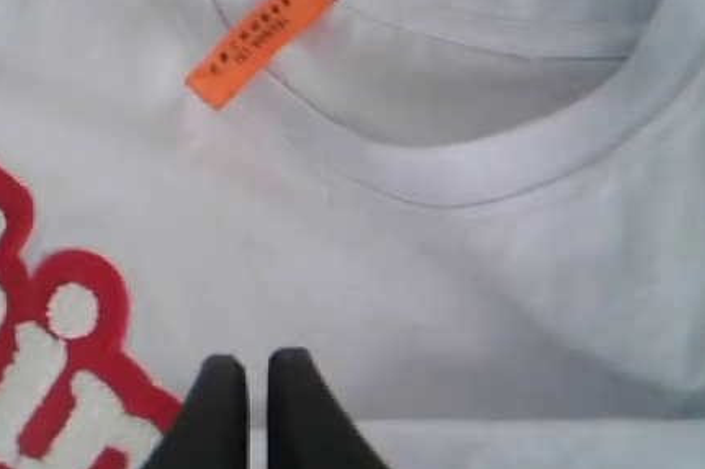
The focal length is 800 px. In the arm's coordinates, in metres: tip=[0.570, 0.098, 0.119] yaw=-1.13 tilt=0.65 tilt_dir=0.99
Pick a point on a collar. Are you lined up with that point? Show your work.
Collar: pixel (452, 164)
Going straight down, the gripper lands at: (397, 387)
Offset right in the image: about 0.017 m
Offset up in the image: about 0.058 m
Image right, in the arm's axes = (cos(yaw), sin(yaw)) = (cos(-1.13), sin(-1.13)) = (0.427, -0.904)
Image up, in the arm's axes = (-sin(yaw), cos(yaw)) = (0.904, 0.427)
Move = offset right * image right + offset up * image up = 0.017 * (0.427, -0.904) + 0.058 * (0.904, 0.427) = (0.060, 0.009) m
Goal = tip + move = (0.570, 0.098) + (0.060, 0.009) = (0.630, 0.107) m
Distance to move = sqrt(0.060^2 + 0.009^2) = 0.061 m
Lined up (within 0.02 m)? 0.061 >= 0.02, so no
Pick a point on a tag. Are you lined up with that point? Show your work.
Tag: pixel (259, 40)
Going straight down, the gripper lands at: (397, 387)
Offset right in the image: about -0.036 m
Offset up in the image: about 0.099 m
Image right, in the arm's axes = (cos(yaw), sin(yaw)) = (cos(-1.13), sin(-1.13)) = (0.427, -0.904)
Image up, in the arm's axes = (-sin(yaw), cos(yaw)) = (0.904, 0.427)
Move = offset right * image right + offset up * image up = -0.036 * (0.427, -0.904) + 0.099 * (0.904, 0.427) = (0.074, 0.075) m
Goal = tip + move = (0.570, 0.098) + (0.074, 0.075) = (0.644, 0.173) m
Distance to move = sqrt(0.074^2 + 0.075^2) = 0.105 m
Lined up (within 0.02 m)? 0.105 >= 0.02, so no
